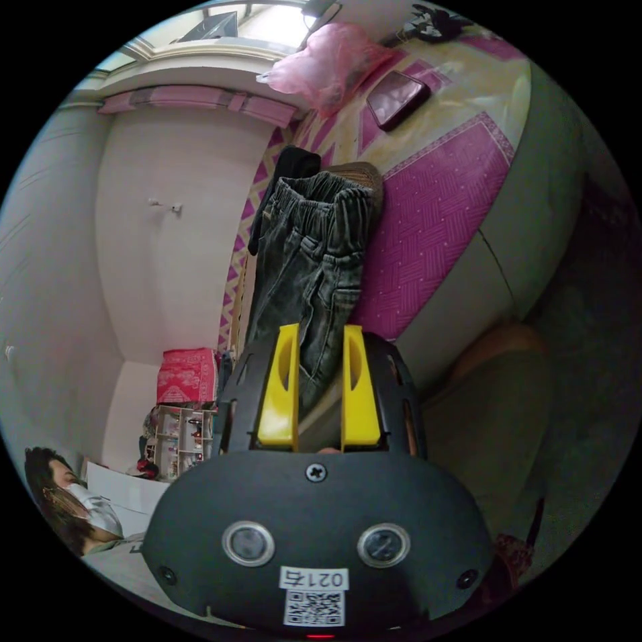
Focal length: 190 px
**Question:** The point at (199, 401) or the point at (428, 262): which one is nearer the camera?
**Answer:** The point at (428, 262)

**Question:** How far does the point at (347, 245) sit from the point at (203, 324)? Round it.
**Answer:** About 3.7 meters

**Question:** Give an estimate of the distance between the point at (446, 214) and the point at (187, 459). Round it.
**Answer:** About 4.7 meters

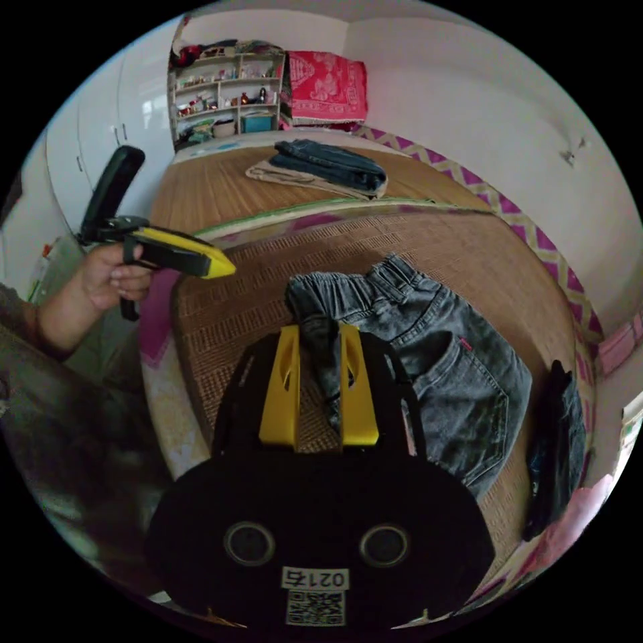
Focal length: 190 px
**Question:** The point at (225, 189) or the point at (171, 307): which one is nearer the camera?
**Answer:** The point at (171, 307)

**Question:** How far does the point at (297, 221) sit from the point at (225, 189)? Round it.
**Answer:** About 0.4 meters

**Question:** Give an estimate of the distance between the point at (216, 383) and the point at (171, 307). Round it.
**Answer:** About 0.2 meters

